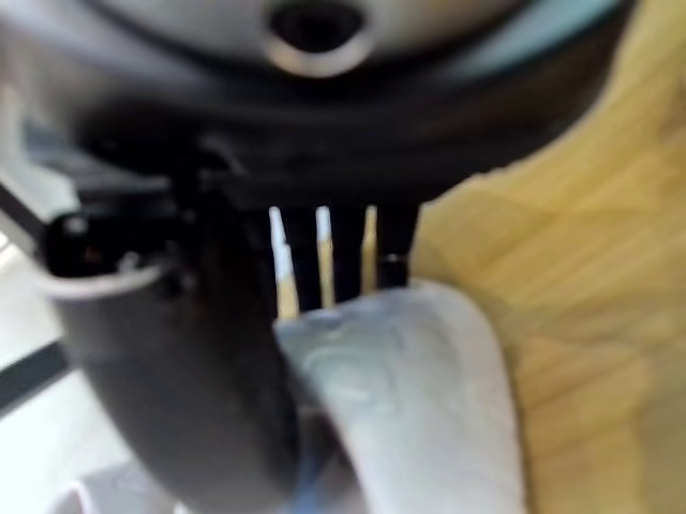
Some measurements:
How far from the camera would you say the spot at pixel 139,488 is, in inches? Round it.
7 in from the camera.

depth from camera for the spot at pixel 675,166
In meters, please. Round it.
0.12 m, roughly.

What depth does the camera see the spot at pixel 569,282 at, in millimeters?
Looks like 123 mm.

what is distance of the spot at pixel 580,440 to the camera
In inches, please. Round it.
It's about 4 in away.

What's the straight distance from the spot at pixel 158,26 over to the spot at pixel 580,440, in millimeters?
Roughly 127 mm.

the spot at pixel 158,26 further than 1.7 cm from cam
Yes.

